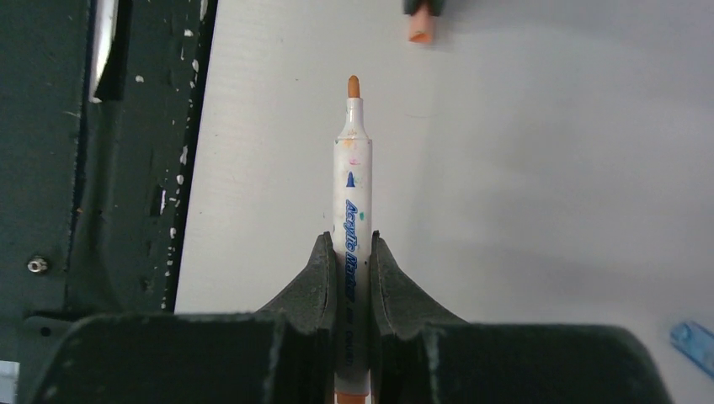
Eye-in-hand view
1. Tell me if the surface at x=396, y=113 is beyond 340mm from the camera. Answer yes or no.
no
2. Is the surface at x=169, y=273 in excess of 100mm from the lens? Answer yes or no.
yes
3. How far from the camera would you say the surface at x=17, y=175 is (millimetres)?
about 210mm
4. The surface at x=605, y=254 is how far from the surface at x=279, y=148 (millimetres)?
about 215mm
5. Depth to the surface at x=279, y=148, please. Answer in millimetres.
about 215mm
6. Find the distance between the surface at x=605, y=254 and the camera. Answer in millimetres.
about 229mm
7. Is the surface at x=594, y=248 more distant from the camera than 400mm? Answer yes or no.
no
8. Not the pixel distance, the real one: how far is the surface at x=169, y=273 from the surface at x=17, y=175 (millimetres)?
about 103mm
